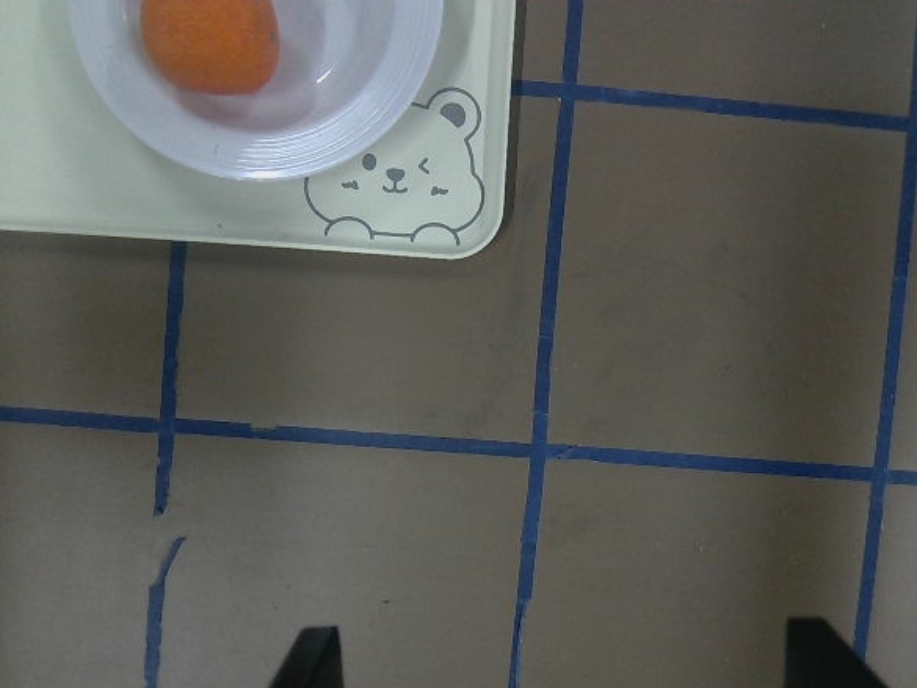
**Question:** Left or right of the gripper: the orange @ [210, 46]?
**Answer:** left

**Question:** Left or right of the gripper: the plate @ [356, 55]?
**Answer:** left

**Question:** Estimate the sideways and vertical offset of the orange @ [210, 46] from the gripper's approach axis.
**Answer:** left: 177 millimetres, then up: 214 millimetres

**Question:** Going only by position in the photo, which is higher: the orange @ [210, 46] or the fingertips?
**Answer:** the orange @ [210, 46]

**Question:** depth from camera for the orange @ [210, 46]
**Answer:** 407 millimetres

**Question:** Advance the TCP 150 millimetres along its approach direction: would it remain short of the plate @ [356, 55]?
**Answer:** yep

